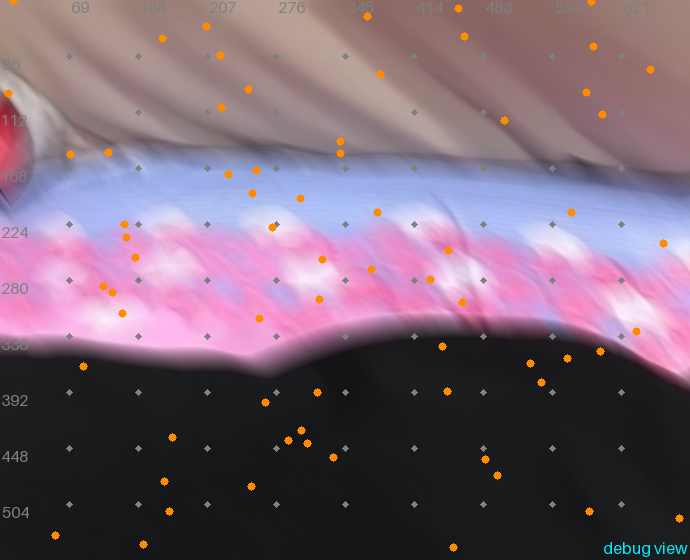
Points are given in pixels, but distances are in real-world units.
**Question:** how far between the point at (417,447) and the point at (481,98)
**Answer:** 10.6 inches.

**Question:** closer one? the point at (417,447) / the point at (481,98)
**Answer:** The point at (417,447).

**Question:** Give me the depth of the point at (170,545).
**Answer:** 7.9 inches.

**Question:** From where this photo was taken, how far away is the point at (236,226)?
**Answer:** 17.0 inches.

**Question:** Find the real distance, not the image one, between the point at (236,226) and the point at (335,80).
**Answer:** 5.0 inches.

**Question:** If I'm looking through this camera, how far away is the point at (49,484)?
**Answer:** 9.0 inches.

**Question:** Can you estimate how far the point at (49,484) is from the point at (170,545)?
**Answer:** 2.7 inches.

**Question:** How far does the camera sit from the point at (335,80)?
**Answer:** 16.5 inches.

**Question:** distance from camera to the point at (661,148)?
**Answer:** 14.7 inches.

